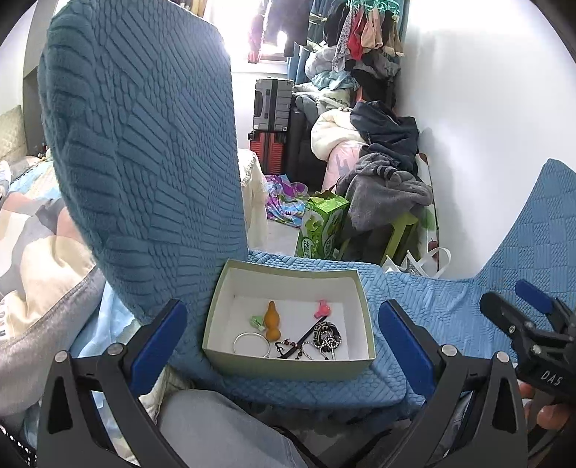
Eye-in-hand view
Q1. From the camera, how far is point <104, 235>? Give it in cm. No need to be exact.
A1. 12 cm

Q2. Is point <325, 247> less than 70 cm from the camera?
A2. nope

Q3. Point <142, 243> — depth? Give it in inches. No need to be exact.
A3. 7 in

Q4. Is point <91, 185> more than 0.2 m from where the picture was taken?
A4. nope

